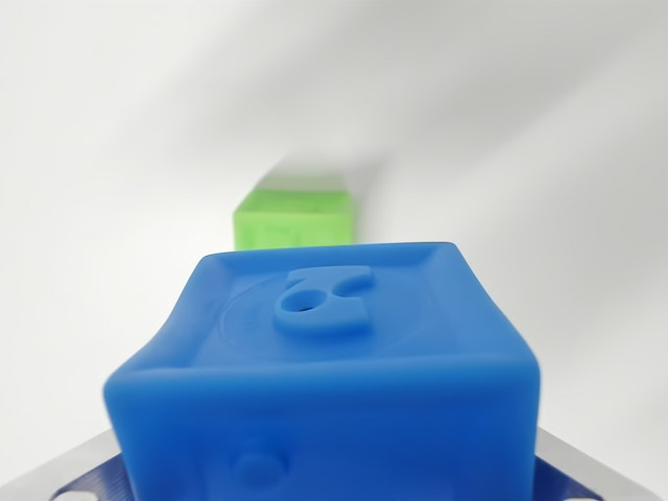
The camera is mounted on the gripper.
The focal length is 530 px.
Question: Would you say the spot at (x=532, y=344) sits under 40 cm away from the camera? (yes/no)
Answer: yes

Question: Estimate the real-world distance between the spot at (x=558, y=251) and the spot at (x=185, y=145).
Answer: 21 cm

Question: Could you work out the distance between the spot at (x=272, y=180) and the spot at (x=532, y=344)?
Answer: 18 cm

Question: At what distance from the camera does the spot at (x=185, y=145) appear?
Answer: 28 cm

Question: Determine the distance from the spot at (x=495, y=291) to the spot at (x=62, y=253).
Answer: 25 cm

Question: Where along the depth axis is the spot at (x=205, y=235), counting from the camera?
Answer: 30 cm

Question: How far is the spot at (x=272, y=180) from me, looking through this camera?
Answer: 29 cm

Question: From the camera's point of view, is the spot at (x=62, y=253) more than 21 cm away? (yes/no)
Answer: yes

